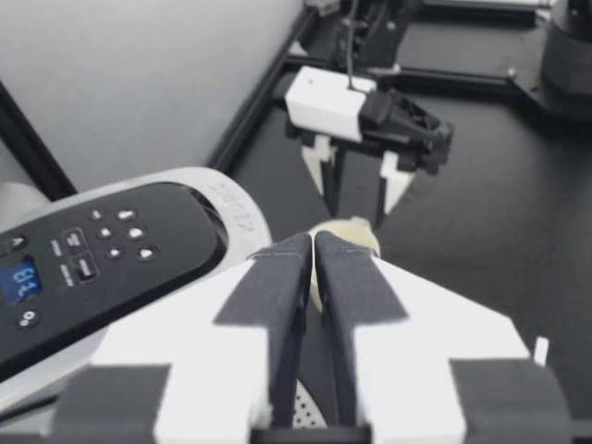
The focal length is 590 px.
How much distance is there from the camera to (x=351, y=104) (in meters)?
0.425

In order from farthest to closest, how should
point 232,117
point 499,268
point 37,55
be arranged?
point 232,117 → point 499,268 → point 37,55

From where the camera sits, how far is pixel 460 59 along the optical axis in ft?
2.482

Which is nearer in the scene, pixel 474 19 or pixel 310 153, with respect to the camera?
pixel 310 153

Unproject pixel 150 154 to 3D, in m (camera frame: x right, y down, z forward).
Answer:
(-0.167, -0.065, 0.601)

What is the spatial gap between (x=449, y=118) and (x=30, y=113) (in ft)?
1.489

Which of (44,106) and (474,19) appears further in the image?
(474,19)

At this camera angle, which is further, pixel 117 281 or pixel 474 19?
pixel 474 19

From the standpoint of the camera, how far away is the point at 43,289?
0.895 feet

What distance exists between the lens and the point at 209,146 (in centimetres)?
69.7

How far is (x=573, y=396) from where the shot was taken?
486 millimetres

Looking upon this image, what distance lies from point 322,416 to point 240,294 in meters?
0.442

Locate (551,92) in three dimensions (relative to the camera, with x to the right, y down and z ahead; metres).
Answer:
(0.270, -0.143, 0.670)

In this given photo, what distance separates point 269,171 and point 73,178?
248 millimetres

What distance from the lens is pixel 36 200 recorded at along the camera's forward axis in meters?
0.359

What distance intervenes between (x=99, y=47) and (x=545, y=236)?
45.2cm

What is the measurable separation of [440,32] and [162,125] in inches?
16.01

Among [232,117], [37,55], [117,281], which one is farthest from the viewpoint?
[232,117]

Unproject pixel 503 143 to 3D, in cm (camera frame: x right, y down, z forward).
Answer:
(21.3, -8.4, 66.4)

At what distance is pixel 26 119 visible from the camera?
0.442m

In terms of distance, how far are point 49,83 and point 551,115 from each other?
0.512 m

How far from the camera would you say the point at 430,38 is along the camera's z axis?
31.21 inches

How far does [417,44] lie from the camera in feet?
2.589
